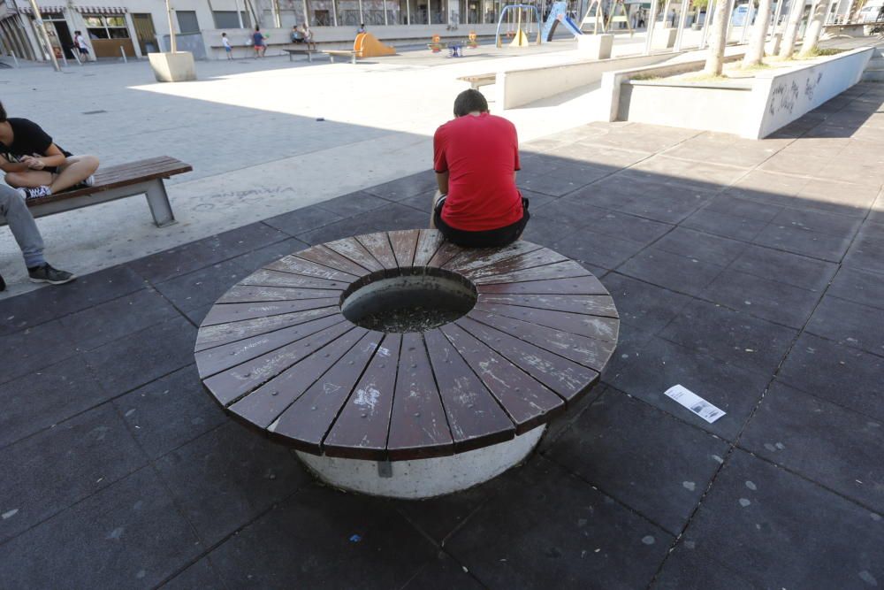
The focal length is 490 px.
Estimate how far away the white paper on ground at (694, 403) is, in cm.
263.7
